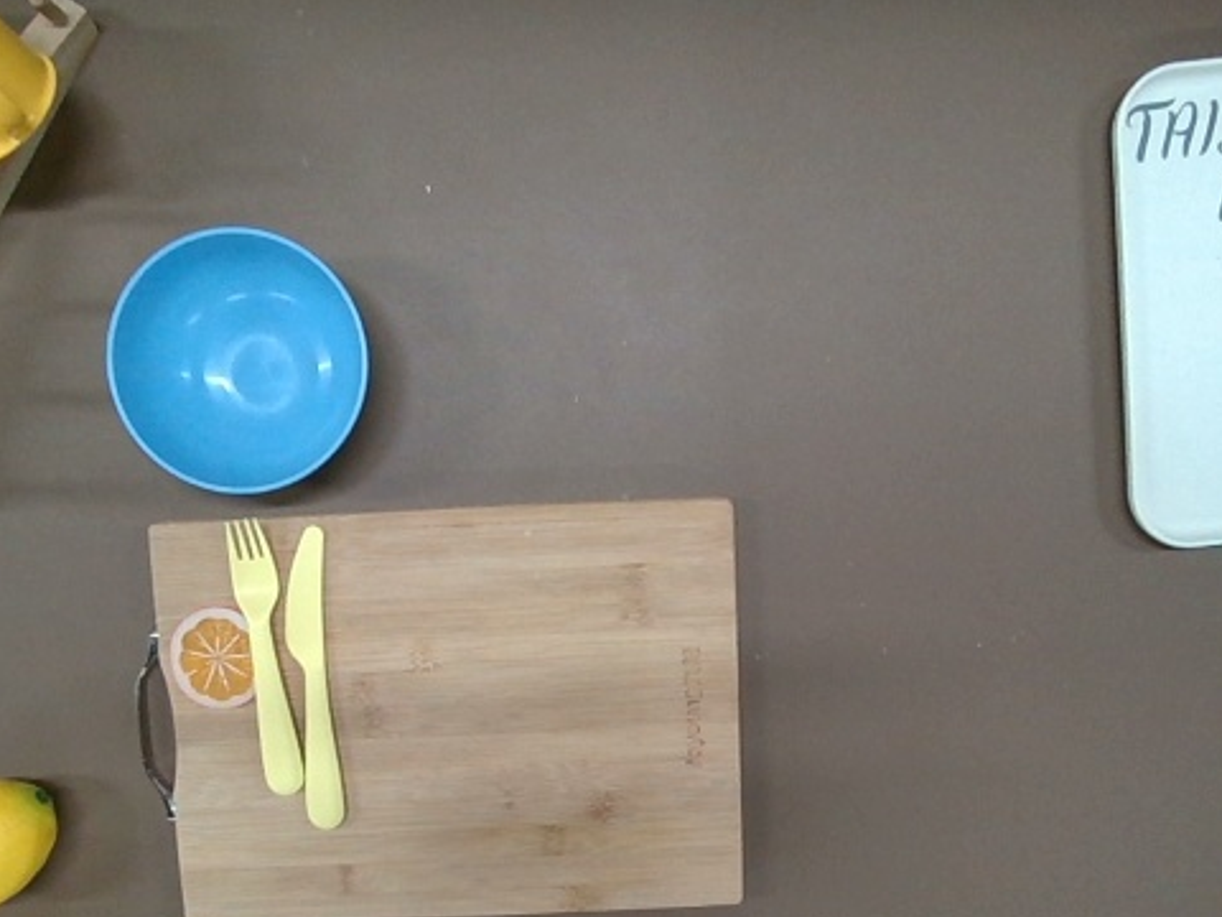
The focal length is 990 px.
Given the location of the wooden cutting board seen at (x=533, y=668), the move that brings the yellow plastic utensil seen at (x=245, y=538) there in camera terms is 6.3 inches right, 2.9 inches down and 0.4 inches forward.
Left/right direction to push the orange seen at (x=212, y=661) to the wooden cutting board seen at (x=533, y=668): right.
